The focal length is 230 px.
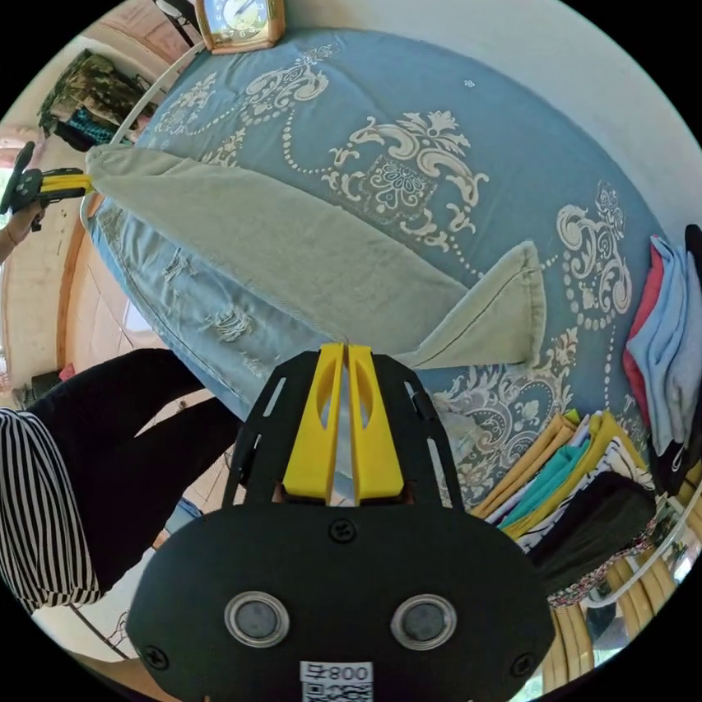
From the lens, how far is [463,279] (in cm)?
25.7

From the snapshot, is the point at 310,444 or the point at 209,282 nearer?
the point at 310,444

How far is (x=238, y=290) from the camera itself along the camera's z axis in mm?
292

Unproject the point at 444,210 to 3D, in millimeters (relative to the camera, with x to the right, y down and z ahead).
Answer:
(120, -178, 251)

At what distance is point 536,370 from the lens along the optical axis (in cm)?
25.0

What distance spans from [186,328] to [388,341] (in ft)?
1.04

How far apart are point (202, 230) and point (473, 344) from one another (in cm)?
40.8

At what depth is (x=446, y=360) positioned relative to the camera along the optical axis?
0.25 meters

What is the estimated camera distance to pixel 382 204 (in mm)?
263

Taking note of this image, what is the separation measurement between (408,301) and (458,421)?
16.9 centimetres

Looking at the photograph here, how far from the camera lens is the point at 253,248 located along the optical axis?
11.22 inches

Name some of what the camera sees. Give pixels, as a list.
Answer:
- person (20, 478)

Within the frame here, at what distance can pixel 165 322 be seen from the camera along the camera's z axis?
326 mm

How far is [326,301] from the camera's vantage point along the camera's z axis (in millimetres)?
285

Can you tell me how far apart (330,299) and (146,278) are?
36.8 cm

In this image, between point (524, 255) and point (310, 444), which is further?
point (524, 255)

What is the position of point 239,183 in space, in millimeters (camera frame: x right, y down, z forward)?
(-168, -259, 277)
